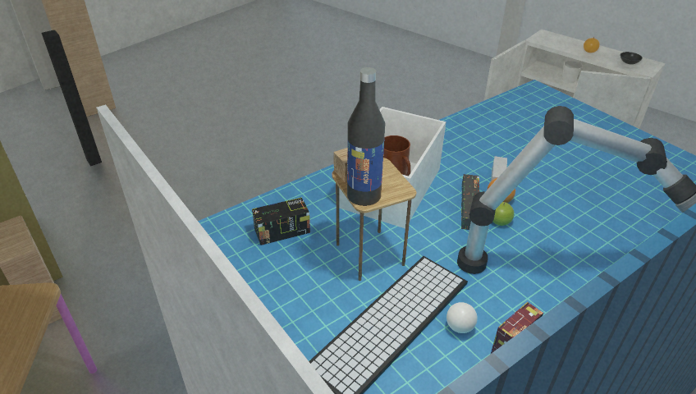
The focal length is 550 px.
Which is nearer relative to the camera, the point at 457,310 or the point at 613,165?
the point at 457,310

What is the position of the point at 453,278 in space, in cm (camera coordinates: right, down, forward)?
(25.4, 19.7, 133.4)

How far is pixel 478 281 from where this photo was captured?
1351 mm

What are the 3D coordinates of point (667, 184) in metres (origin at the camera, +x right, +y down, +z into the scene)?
(0.667, -0.027, 1.154)

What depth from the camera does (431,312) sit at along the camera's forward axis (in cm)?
125.6

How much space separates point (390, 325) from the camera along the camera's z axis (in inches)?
48.20

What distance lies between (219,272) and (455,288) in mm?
665

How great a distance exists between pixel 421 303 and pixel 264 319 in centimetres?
59.6

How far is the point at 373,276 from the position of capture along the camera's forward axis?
1.361 meters

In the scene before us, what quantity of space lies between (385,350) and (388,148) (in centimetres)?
68.7

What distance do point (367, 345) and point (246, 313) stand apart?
459mm

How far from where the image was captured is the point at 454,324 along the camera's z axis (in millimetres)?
1198

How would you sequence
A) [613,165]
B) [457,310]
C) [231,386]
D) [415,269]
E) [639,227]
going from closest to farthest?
[231,386]
[457,310]
[415,269]
[639,227]
[613,165]

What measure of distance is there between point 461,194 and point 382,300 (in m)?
0.480

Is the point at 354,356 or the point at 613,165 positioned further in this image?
the point at 613,165

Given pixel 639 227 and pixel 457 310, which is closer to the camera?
pixel 457 310

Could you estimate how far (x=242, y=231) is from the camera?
148.4 cm

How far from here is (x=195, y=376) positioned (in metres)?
1.541

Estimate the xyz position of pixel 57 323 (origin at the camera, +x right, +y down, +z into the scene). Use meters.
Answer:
(-1.177, 0.513, 2.238)

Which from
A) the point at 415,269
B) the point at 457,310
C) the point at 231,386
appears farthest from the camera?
the point at 415,269

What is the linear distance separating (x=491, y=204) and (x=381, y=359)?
417 mm

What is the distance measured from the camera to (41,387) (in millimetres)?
2018

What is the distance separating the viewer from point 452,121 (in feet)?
6.312
